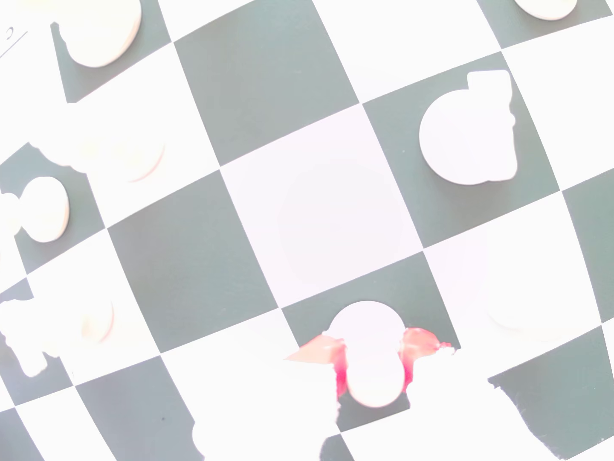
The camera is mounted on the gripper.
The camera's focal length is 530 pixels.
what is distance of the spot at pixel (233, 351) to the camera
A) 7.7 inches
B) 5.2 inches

B

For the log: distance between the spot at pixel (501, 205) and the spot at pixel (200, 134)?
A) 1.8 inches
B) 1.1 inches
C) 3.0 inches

C

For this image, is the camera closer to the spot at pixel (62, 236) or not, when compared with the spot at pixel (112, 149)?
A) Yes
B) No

B

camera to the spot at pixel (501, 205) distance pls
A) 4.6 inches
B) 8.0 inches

A

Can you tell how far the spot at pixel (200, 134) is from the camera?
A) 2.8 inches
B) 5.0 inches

B

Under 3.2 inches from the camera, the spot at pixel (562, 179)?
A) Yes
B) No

B

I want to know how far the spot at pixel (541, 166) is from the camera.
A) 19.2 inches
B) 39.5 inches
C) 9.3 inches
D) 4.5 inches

D

